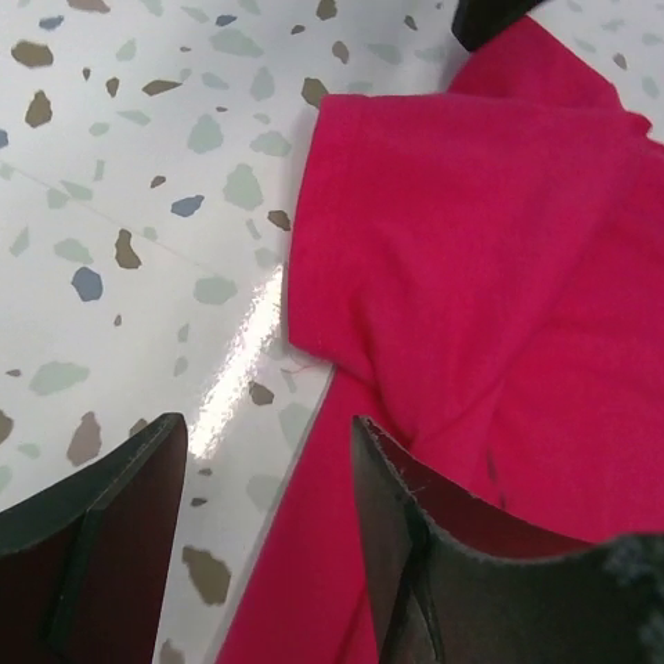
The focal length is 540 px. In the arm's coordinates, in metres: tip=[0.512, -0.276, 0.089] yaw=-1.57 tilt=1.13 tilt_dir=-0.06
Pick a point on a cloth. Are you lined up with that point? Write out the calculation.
Cloth: at (511, 270)
Spot straight below the gripper: (247, 448)
Error right in the image ~ 0.117 m
Error up in the image ~ 0.080 m
Image right, in the arm's axes = (cos(yaw), sin(yaw)) = (cos(-1.57), sin(-1.57)) = (0.001, -1.000)
Image up, in the arm's axes = (-sin(yaw), cos(yaw)) = (1.000, 0.001)
Move = error right * image right + error up * image up = 0.117 * (0.001, -1.000) + 0.080 * (1.000, 0.001) = (0.080, -0.117) m
New position = tip + move = (0.512, -0.276) + (0.080, -0.117) = (0.592, -0.393) m
Distance to move = sqrt(0.080**2 + (-0.117)**2) = 0.142 m
Lined up (within 0.02 m)? 0.142 >= 0.02, so no
